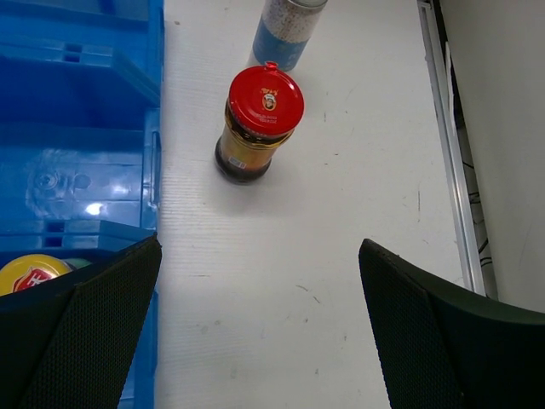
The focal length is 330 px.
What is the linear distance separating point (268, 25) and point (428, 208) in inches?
12.39

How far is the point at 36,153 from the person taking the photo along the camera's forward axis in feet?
1.14

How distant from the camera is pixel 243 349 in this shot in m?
0.35

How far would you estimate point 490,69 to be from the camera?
1.777ft

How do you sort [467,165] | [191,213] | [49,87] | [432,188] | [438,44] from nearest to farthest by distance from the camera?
[49,87] → [191,213] → [432,188] → [467,165] → [438,44]

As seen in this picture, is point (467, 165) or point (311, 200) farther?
point (467, 165)

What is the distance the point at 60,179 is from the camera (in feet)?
1.14

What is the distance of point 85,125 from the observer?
362 millimetres

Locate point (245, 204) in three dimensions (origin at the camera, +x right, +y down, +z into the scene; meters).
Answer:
(-0.032, -0.006, 0.395)

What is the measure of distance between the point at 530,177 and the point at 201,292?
1.571 feet

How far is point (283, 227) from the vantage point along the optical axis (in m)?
0.40

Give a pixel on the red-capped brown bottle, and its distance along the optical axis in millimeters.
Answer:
(255, 123), 273 millimeters

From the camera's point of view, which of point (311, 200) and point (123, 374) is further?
point (311, 200)

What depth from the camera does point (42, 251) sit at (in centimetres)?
23.4

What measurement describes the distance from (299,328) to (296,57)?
0.31m

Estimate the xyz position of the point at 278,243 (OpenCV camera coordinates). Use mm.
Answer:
(7, 40, 393)

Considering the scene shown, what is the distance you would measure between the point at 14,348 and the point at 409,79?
57.0 centimetres

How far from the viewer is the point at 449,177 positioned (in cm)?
49.8
